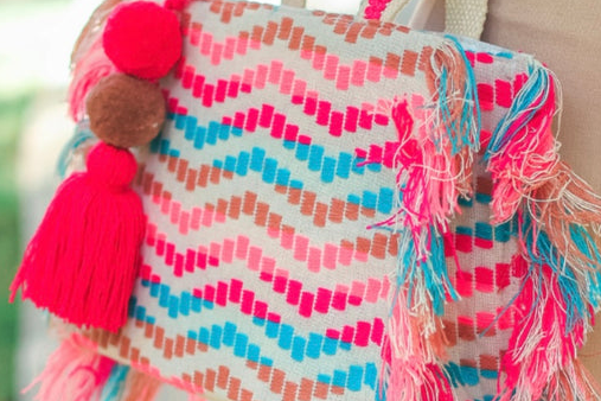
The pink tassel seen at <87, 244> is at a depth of 83.1 cm.
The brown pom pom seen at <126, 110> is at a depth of 80.9 cm.
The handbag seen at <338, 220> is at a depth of 75.6 cm.
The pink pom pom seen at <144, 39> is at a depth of 80.4 cm.
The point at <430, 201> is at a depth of 71.5 cm.
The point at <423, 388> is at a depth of 73.4 cm.
